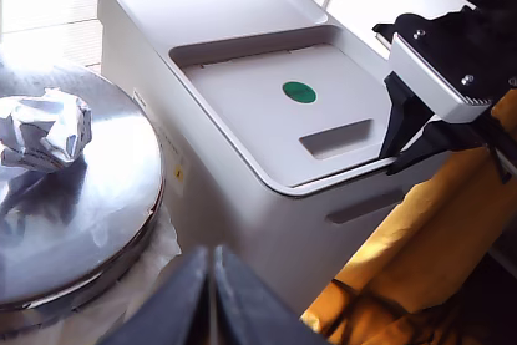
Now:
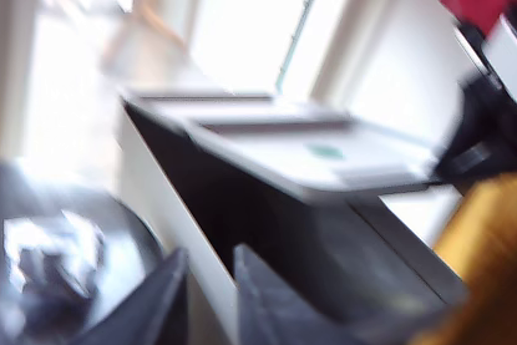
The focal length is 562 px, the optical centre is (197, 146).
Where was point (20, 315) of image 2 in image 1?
[5, 185]
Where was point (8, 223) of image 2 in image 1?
out of view
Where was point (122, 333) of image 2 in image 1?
on the gripper
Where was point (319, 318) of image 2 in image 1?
on the gripper
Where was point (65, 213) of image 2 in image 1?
[44, 88]
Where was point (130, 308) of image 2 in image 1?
on the gripper
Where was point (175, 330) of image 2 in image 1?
on the gripper
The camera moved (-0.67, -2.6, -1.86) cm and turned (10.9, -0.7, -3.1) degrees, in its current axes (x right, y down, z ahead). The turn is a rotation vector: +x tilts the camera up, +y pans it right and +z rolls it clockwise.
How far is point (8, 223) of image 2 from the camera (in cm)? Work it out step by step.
In image 1: out of view, so can't triangulate
Estimated depth ~ 49.7 cm
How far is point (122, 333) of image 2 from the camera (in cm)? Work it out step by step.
In image 1: it moves with the camera, so can't triangulate
Estimated depth ~ 9.1 cm
